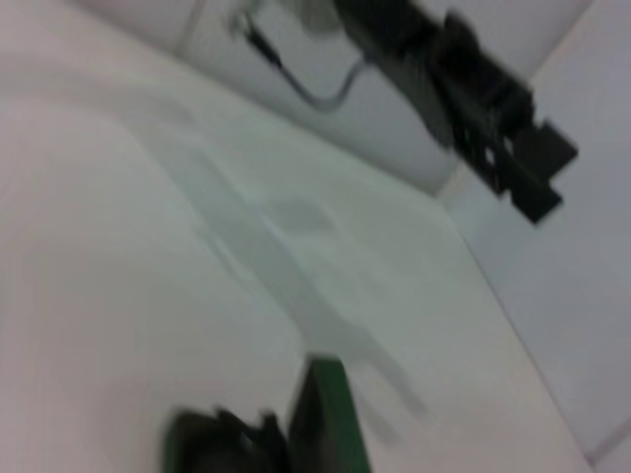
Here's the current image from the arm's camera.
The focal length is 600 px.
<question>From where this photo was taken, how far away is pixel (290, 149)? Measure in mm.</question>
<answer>628 millimetres</answer>
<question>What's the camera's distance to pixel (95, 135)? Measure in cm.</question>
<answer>45.4 centimetres</answer>
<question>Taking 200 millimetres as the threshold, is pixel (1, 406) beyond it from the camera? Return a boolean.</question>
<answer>true</answer>
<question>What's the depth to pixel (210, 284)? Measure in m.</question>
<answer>0.405 metres</answer>
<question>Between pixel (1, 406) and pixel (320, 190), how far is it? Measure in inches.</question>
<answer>14.9 inches</answer>
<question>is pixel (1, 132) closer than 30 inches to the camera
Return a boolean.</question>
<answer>true</answer>
